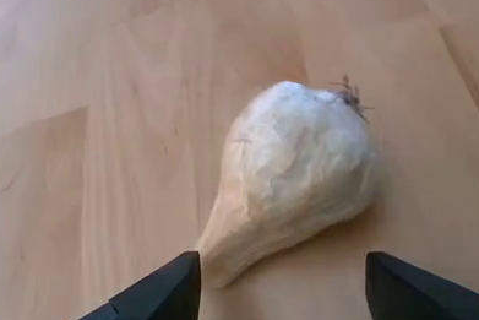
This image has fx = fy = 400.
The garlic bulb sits 4 inches from the camera.
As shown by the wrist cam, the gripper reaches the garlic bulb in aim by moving up.
